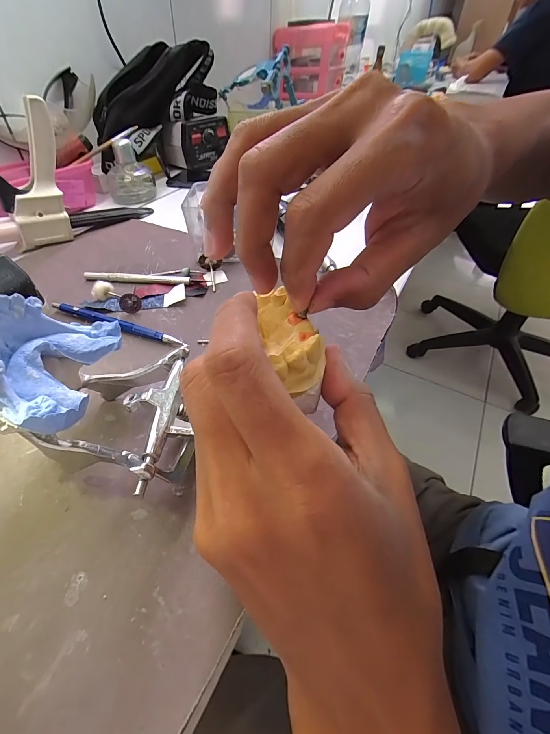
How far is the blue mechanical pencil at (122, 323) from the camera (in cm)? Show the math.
Edges: (53, 303), (182, 344)
Real size across the line of sight ≈ 11.6 cm
Size in pixels = sqrt((182 - 53)^2 + (344 - 303)^2) = 135 px
Focal length ≈ 310 px
Distance from the camera = focal length * real size / size in pixels = 310 * 11.6 / 135 = 26.6 cm
